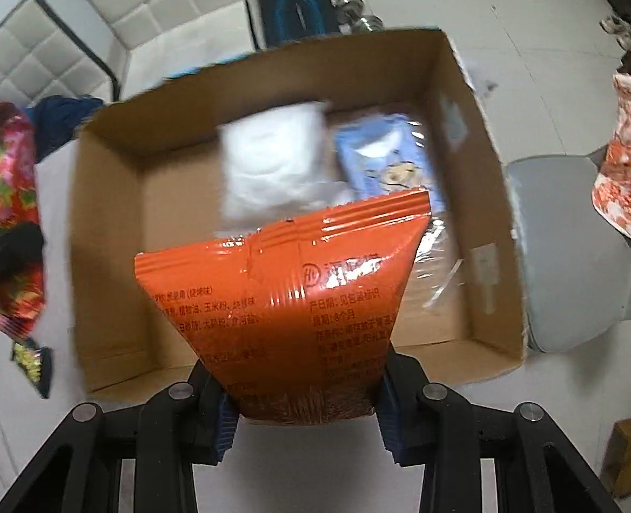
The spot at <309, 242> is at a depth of 0.074 m.
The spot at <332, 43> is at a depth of 0.211 m.
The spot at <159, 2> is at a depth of 0.642 m.
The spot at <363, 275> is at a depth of 0.073 m.
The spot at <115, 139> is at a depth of 0.278 m.
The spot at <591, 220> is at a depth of 0.522 m.
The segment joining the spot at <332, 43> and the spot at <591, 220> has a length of 0.658 m.
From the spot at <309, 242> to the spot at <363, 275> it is 0.014 m.
